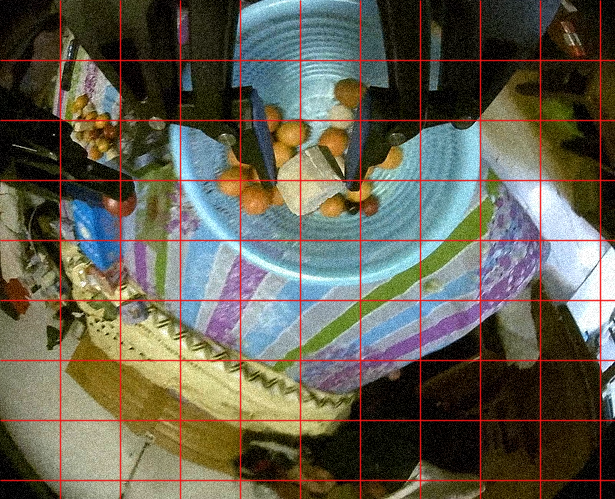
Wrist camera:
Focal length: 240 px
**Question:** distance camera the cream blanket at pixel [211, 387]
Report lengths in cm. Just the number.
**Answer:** 84.1

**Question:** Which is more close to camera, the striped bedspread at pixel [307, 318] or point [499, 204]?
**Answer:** point [499, 204]

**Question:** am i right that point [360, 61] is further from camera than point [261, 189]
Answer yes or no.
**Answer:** No.

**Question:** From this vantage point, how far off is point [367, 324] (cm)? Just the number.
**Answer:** 49.8

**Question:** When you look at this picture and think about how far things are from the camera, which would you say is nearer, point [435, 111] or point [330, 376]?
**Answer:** point [435, 111]

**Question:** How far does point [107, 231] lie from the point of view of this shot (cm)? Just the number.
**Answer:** 29.1

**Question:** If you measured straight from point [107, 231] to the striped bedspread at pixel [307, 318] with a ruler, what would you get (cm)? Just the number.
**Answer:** 45.2

